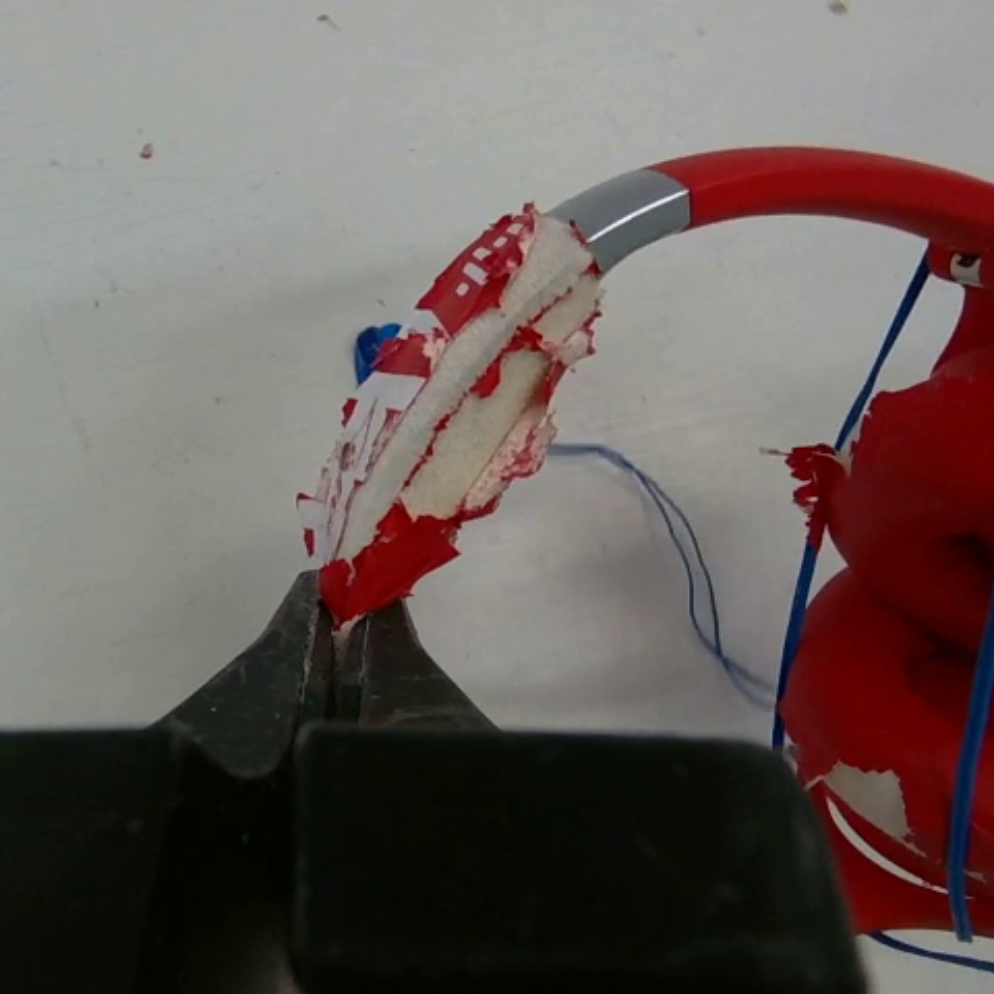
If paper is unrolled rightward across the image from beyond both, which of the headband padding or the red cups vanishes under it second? the red cups
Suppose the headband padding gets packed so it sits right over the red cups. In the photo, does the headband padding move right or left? right
